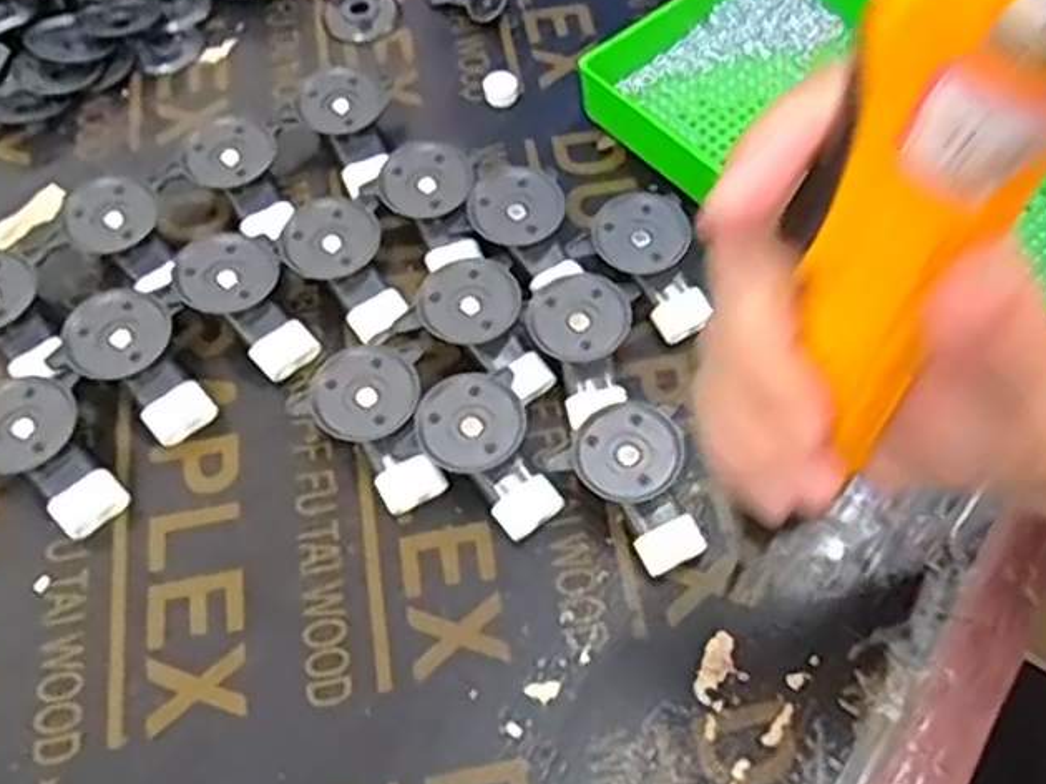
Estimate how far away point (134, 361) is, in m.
0.409
